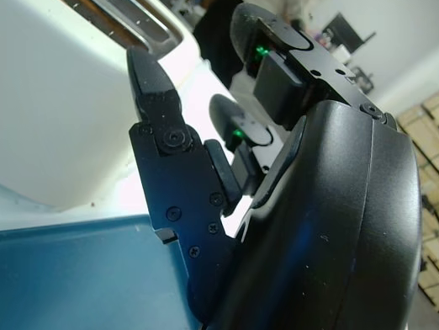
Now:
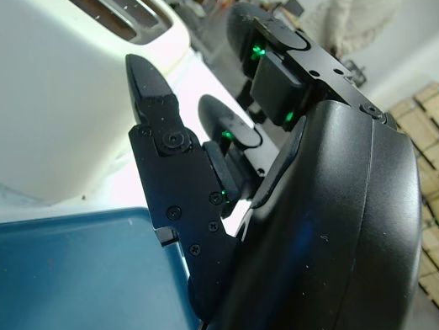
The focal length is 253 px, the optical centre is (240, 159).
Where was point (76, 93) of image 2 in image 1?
[90, 106]
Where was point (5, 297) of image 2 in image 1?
[14, 303]
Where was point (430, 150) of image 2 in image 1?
[438, 158]
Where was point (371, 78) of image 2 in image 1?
[378, 85]
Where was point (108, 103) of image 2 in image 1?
[119, 115]
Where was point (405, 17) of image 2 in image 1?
[413, 24]
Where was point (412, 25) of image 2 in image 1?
[420, 33]
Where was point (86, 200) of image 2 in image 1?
[95, 207]
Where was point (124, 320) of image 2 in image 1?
[128, 327]
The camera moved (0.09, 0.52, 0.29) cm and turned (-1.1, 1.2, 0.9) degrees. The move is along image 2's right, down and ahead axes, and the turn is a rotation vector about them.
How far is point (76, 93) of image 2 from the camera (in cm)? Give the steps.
Same point in image 1: (90, 106)
Lens distortion: small
With the camera's turn undone = (90, 106) rotated by (1.1, -1.2, -0.9) degrees = (81, 103)
Disparity in y = 103 − 93 = 10 px
Pixels from centre = 103 − 159 = -56 px
Depth = (focal length × move down − pixels from centre × move ahead) ÷ disparity = (253 × 0.52 − (-56) × 0.29) ÷ 10 = (131.56 − (-16.24)) ÷ 10 = 147.8 ÷ 10 = 14.8 cm
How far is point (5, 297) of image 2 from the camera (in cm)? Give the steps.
Same point in image 1: (14, 303)
Lens distortion: too large to triangulate
Depth by eye ≈ 16.3 cm
